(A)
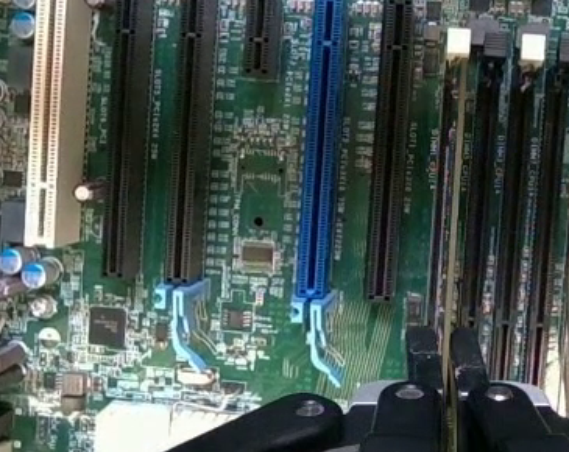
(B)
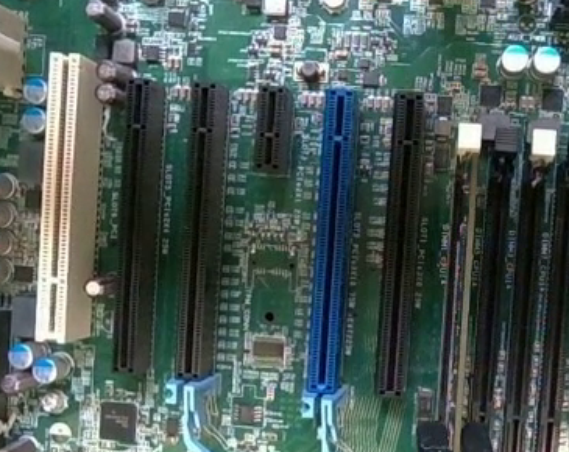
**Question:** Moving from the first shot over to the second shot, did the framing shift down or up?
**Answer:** up

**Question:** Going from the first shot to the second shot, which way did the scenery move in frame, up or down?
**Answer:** down

